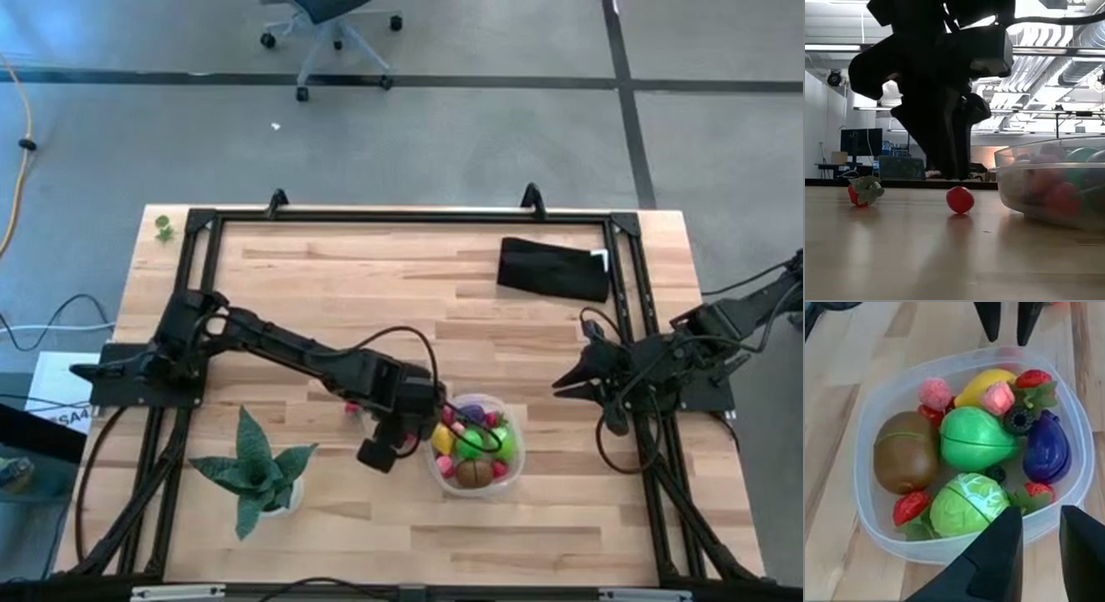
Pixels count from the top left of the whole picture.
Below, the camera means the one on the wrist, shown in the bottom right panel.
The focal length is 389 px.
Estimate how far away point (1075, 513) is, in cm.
10.1
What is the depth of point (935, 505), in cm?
25.6
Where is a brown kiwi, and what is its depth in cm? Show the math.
Position in the image: (905, 450)
Edges: (902, 411), (908, 492)
Span in the image = sqrt((908 - 902)^2 + (492 - 411)^2) = 81 px
Physical span: about 6.4 cm
Distance from the camera = focal length * physical span / span in the image = 389 * 6.4 / 81 = 30.7 cm
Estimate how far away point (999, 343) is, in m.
0.408
